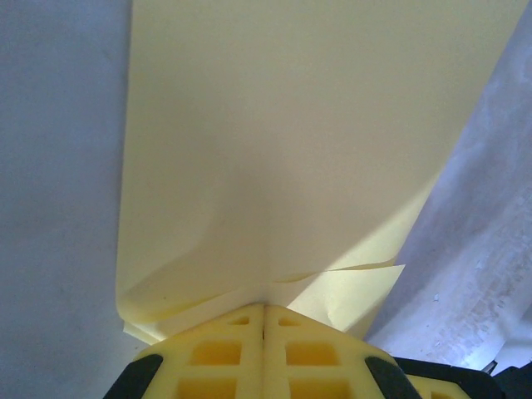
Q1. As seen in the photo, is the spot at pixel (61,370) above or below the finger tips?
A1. below

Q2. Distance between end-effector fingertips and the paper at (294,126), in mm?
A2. 56 mm

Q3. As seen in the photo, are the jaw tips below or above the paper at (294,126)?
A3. below

